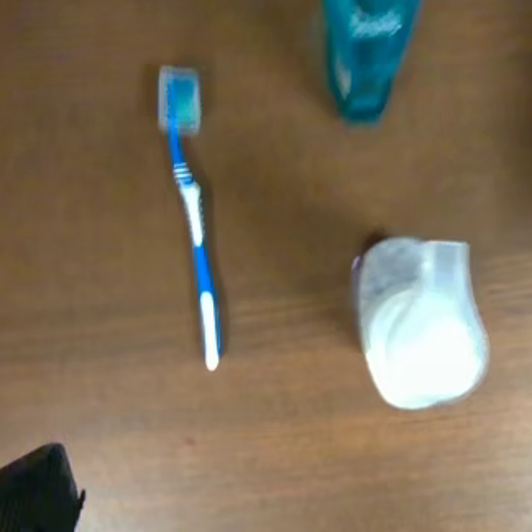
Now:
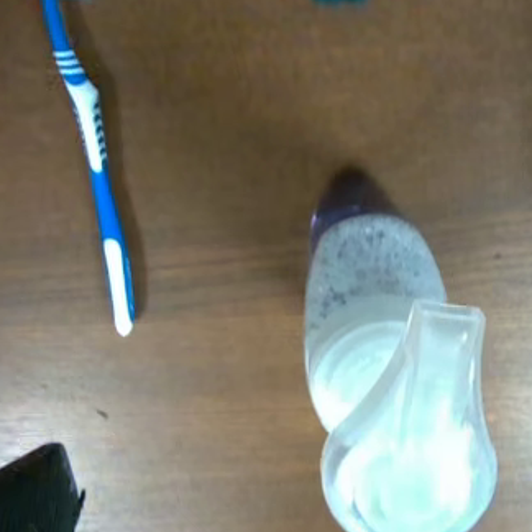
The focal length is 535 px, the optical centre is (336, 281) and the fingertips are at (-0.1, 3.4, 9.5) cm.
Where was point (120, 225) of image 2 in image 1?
[212, 283]
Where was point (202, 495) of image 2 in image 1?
[270, 514]
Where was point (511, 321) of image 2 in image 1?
[510, 342]
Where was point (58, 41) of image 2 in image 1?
[176, 159]
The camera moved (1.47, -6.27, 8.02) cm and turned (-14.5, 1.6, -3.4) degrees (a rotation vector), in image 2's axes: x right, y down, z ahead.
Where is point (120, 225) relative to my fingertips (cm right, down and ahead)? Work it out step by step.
Same point in image 1: (212, 283)
Lens distortion: small
Corrected for the turn = (212, 283) rotated by (14.5, -1.6, 3.4) degrees = (196, 136)
Disparity in y = 136 - 225 = -89 px
Pixels from centre = 136 - 281 = -145 px
Depth = (focal length * move down - pixels from centre * move ahead) / disparity = (535 * (-6.27) - (-145) * 8.02) / (-89) = (-3354.45 - (-1162.9)) / (-89) = -2191.55 / (-89) = 24.6 cm
Right of the camera = (x - centre x) * depth / focal length = (120 - 336) * 24.6 / 535 = -9.9 cm
Down from the camera = (y - centre y) * depth / focal length = (225 - 281) * 24.6 / 535 = -2.6 cm
From the fingertips = (right, down, depth) - fingertips = (-9.9, -2.6, 24.6) - (-0.1, 3.4, 9.5) = (-9.8, -6.0, 15.1) cm
Would closing now pinch that exact spot? no
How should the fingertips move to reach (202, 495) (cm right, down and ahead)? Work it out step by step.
Same point in image 1: (270, 514)
Lens distortion: small
Corrected for the turn = (270, 514) rotated by (14.5, -1.6, 3.4) degrees = (251, 362)
Disparity in y = 362 - 495 = -133 px
Pixels from centre = 362 - 281 = 81 px
Depth = (focal length * move down - pixels from centre * move ahead) / disparity = (535 * (-6.27) - 81 * 8.02) / (-133) = (-3354.45 - 649.62) / (-133) = -4004.07 / (-133) = 30.1 cm
Right of the camera = (x - centre x) * depth / focal length = (202 - 336) * 30.1 / 535 = -7.5 cm
Down from the camera = (y - centre y) * depth / focal length = (495 - 281) * 30.1 / 535 = 12.0 cm
From the fingertips = (right, down, depth) - fingertips = (-7.5, 12.0, 30.1) - (-0.1, 3.4, 9.5) = (-7.4, 8.6, 20.6) cm
Would closing now pinch that exact spot? no
